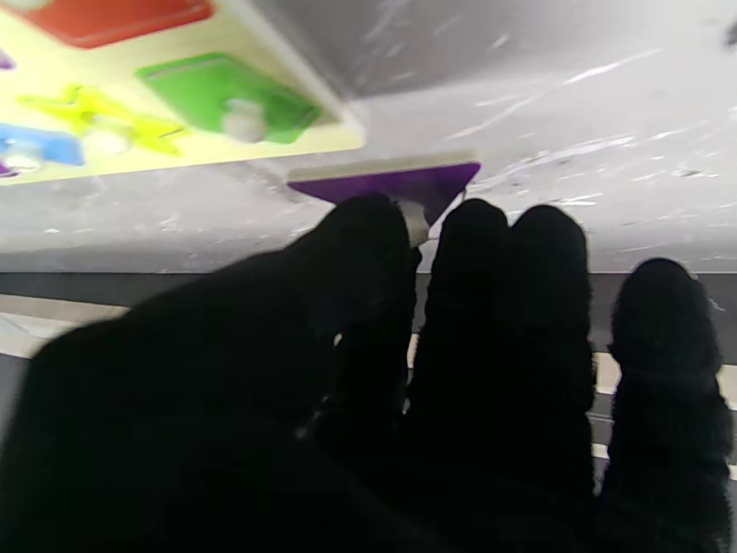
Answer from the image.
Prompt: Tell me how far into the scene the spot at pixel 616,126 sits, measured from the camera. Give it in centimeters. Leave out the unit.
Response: 13.5

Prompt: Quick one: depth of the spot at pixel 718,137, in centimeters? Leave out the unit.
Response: 13.4

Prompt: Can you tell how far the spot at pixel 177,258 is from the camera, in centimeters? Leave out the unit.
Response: 48.4

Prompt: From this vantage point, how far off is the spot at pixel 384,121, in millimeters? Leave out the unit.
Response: 147

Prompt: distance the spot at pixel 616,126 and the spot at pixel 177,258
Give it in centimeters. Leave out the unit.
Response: 45.8

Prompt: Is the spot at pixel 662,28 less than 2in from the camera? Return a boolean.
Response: false

